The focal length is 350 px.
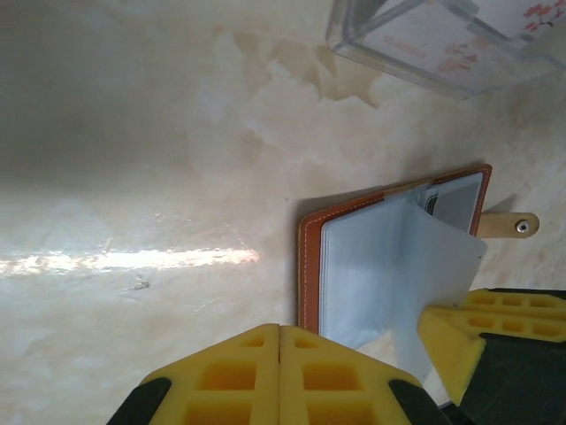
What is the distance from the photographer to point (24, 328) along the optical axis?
0.405 ft

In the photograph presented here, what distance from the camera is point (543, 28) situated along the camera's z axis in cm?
15.6

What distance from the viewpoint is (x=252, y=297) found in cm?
17.4

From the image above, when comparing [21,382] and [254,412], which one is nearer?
[254,412]

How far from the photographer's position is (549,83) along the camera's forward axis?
0.243 m

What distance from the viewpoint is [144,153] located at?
12.3cm

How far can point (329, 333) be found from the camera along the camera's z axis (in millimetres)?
202

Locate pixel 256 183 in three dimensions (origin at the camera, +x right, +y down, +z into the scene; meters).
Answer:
(-0.009, -0.014, 0.150)

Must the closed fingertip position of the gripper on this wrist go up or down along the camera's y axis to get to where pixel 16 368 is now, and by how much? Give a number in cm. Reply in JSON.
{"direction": "down", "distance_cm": 2.2}

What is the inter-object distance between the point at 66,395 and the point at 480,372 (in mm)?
169

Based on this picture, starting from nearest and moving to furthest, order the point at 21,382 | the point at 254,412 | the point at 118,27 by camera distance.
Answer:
the point at 254,412 → the point at 118,27 → the point at 21,382

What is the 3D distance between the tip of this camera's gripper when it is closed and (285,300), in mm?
93

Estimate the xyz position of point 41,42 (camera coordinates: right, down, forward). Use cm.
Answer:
(-6.7, -4.9, 9.7)

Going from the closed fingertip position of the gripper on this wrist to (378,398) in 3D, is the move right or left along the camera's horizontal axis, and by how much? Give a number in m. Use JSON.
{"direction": "right", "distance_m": 0.016}

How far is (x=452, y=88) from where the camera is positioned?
0.189m

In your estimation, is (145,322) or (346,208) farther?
(346,208)

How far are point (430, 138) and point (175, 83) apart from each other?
14.6cm

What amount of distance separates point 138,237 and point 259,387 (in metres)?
0.090

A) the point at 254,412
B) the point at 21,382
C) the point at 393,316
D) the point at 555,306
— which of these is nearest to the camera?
the point at 254,412

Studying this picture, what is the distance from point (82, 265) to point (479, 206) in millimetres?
245

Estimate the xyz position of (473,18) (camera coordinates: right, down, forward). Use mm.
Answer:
(81, -81, 142)

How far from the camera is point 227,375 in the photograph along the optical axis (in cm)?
7.2

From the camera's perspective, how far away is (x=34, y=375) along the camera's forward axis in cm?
13.1

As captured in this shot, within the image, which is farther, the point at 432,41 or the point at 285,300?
the point at 285,300

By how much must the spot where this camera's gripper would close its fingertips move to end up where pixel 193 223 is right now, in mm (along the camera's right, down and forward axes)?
(-35, -31, 48)

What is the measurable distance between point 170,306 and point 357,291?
10.5 cm

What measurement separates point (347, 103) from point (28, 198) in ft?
0.428
